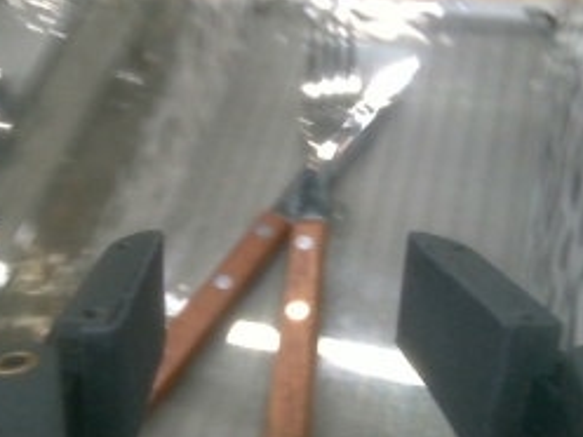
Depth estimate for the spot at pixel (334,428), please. 7.2 inches
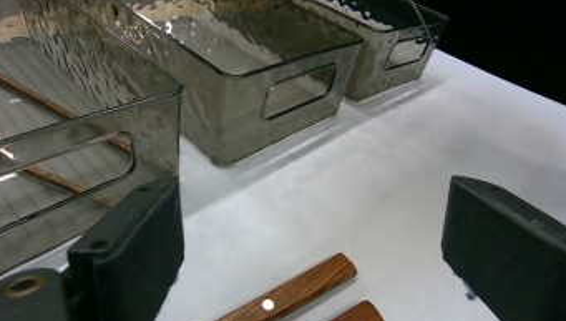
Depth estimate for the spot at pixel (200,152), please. 10.9 inches
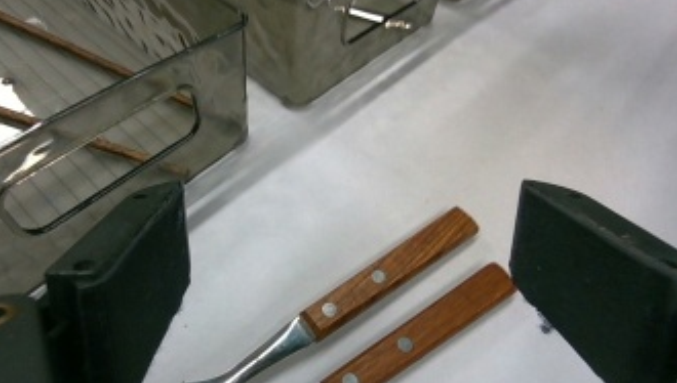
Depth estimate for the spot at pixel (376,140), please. 10.1 inches
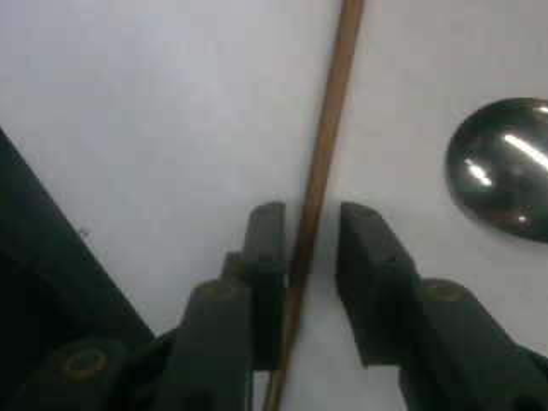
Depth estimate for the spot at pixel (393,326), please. 2.9 inches
